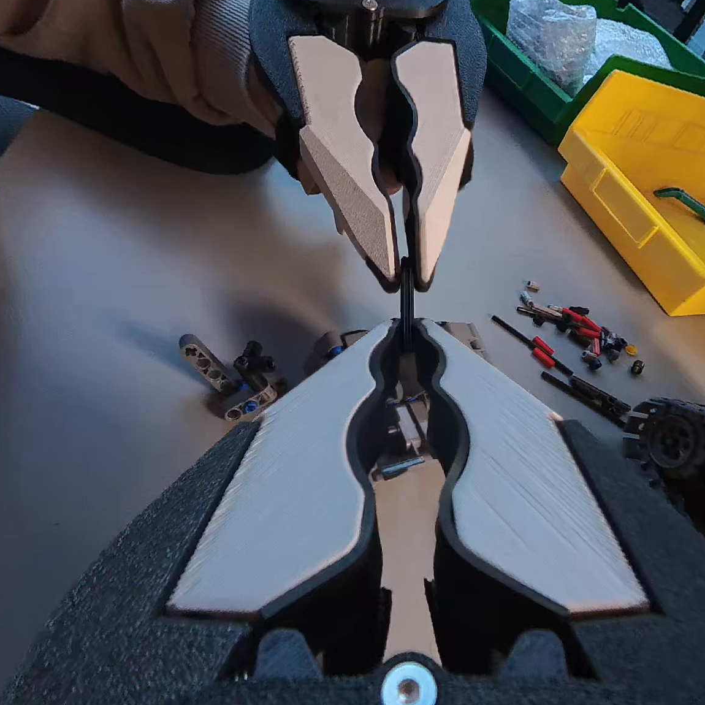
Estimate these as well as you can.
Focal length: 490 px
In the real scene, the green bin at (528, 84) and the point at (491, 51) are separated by 72 mm, point to point.
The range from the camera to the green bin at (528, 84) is 523 mm.
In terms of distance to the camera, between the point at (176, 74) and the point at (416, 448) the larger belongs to the point at (176, 74).
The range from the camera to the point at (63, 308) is 240 mm.
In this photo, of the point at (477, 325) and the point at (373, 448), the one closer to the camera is the point at (373, 448).
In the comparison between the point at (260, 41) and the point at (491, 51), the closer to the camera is the point at (260, 41).
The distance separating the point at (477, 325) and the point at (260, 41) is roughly 191 mm.
